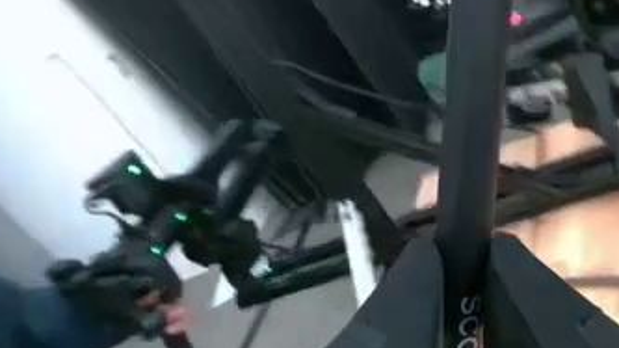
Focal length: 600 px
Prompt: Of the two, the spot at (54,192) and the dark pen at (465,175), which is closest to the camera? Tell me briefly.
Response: Going with the dark pen at (465,175).

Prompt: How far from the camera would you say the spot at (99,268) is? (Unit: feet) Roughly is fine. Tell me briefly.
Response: Estimated at 2 ft.

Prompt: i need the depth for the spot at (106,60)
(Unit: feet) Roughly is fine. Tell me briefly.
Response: Maybe 10 ft.

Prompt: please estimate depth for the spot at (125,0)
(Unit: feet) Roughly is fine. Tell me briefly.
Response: 10 ft or so.

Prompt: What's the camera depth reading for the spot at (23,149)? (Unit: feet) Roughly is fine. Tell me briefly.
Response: Close to 10 ft.

